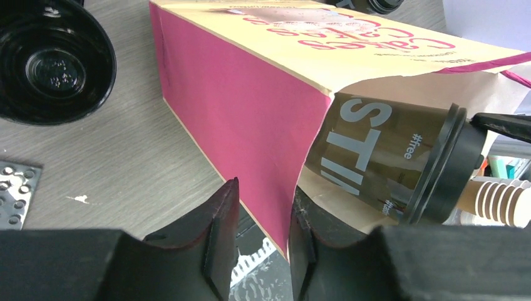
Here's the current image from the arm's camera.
the black coffee cup @ (57, 58) L/R of the gripper ... Left
gripper approach distance the bag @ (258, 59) ... 1.9cm
the black coffee cup @ (57, 58) depth along approach from the gripper tips ... 14.5cm
